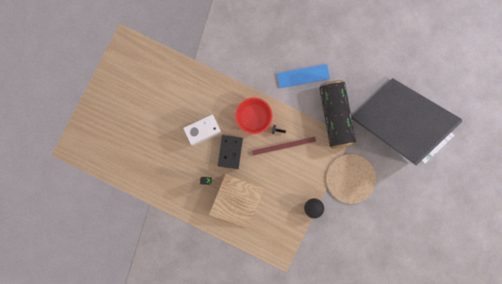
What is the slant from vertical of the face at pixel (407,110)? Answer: approx. 51 deg
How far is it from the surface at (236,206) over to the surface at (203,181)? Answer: approx. 9.0 centimeters
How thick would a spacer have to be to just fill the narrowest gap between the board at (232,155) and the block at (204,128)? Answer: approx. 0.6 centimeters
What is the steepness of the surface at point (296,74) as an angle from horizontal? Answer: approx. 0 deg
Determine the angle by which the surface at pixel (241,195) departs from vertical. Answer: approx. 69 deg
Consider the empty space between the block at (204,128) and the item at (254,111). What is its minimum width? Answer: approx. 3.8 centimeters
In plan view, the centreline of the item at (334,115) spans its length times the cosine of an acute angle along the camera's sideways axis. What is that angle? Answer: approx. 80 deg
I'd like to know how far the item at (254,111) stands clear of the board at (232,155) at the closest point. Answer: approx. 1.5 centimeters
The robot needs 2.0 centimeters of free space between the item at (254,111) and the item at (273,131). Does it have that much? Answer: no
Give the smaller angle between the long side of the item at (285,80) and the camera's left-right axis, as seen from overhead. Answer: approx. 11 deg
